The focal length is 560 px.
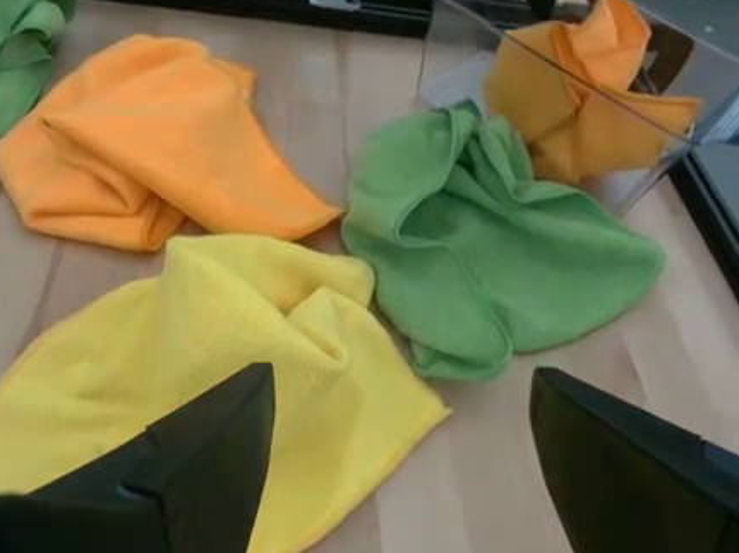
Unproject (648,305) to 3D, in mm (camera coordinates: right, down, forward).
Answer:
(204, 21, 409)

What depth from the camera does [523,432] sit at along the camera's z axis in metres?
0.329

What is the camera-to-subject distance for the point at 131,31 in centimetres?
48.4

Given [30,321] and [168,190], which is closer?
[30,321]

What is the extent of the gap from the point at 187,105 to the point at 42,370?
0.206m

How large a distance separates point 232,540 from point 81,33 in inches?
20.22

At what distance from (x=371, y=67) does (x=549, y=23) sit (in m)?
0.175

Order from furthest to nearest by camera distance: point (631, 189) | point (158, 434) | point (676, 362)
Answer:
point (631, 189) > point (676, 362) > point (158, 434)

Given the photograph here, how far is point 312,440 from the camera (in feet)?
0.912

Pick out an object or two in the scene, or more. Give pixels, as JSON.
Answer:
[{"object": "yellow towel", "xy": [216, 374]}]

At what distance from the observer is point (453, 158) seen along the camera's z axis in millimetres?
371

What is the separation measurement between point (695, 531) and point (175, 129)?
373 millimetres

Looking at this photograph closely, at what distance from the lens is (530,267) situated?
15.32 inches

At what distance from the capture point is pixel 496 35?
415 millimetres

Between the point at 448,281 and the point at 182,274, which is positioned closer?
the point at 182,274

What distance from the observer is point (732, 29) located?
8.859 feet

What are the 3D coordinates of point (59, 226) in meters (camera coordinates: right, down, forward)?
(-0.193, -0.031, 0.340)

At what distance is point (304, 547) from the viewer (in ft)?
0.850
